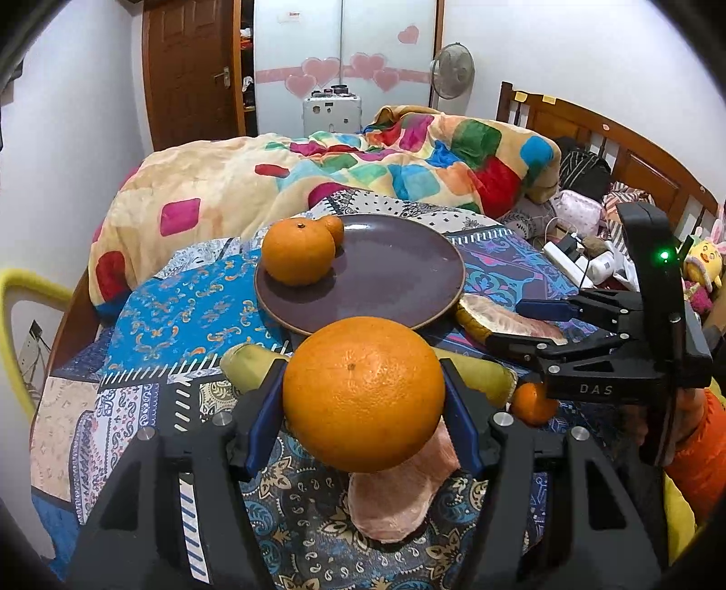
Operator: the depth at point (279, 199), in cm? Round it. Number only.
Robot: 46
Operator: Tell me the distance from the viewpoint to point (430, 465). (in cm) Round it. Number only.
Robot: 12
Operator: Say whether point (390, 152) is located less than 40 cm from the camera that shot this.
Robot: no
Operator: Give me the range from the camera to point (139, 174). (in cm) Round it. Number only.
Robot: 48
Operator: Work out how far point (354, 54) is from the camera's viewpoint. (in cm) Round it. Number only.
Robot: 144
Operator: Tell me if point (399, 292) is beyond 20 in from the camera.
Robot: no
